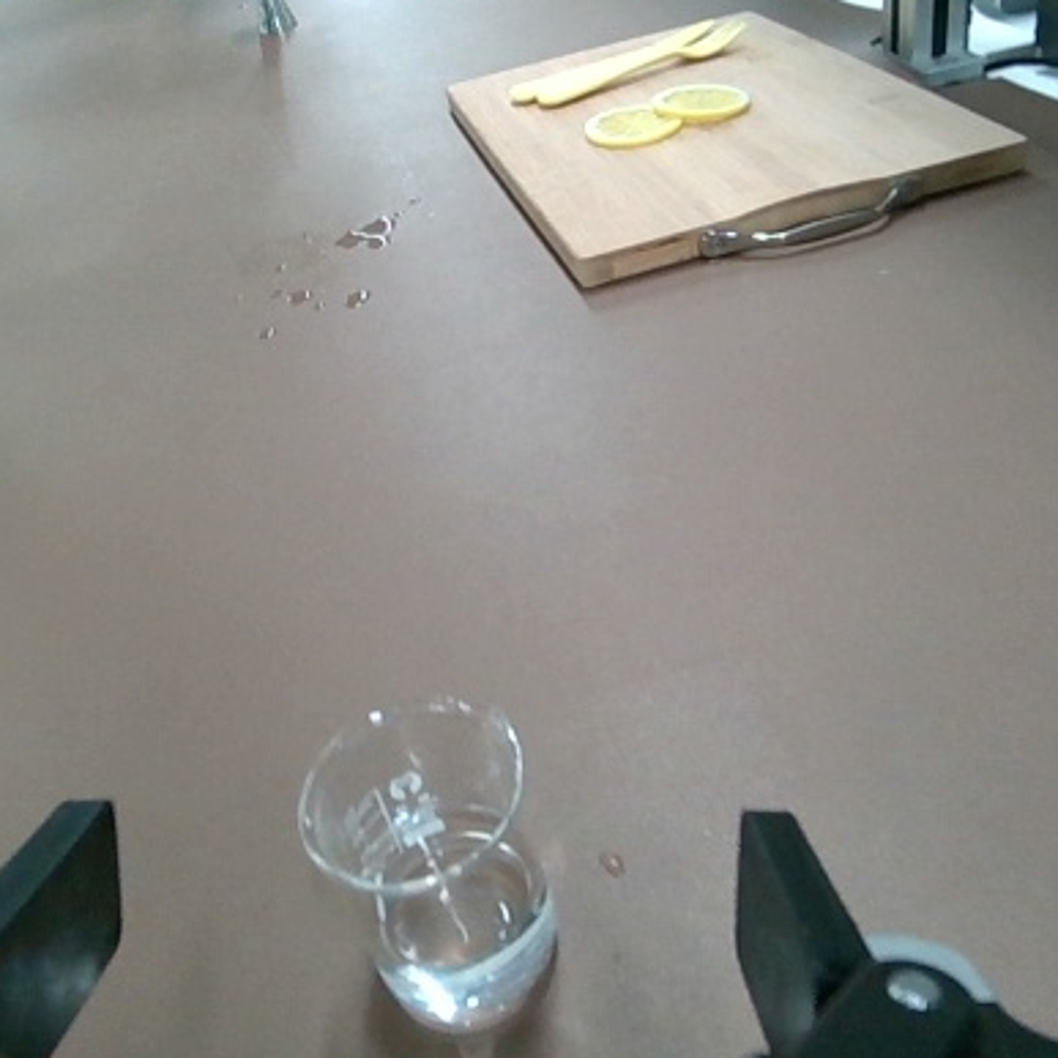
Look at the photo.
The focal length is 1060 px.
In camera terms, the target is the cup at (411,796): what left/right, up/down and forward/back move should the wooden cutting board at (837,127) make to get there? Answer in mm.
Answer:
Left 206 mm, down 269 mm, back 288 mm.
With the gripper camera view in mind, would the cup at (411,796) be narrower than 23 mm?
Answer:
No.
